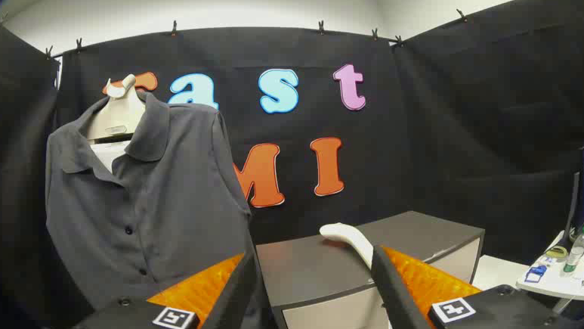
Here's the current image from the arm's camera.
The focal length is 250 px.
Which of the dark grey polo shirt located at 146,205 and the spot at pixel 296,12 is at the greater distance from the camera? spot at pixel 296,12
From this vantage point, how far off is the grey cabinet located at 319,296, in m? 0.407
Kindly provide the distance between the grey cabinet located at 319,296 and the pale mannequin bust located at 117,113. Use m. 0.589
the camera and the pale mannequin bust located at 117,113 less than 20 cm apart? no
